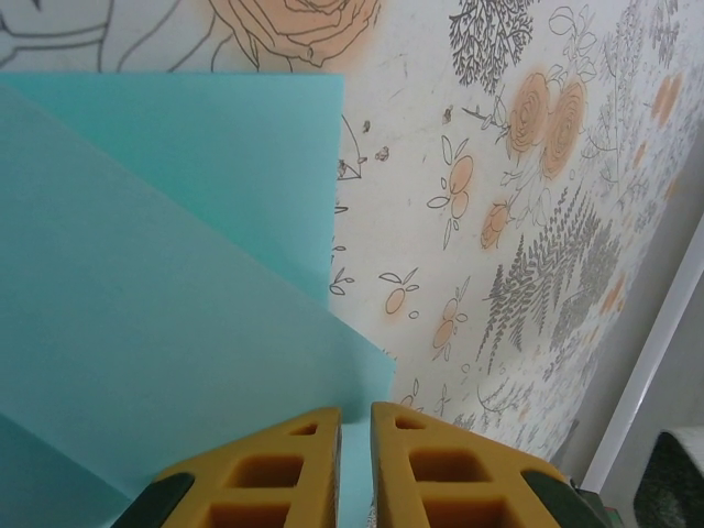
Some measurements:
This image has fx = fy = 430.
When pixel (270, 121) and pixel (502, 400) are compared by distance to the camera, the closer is pixel (270, 121).
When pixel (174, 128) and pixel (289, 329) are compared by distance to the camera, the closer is pixel (174, 128).
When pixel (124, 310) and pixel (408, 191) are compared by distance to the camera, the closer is pixel (124, 310).
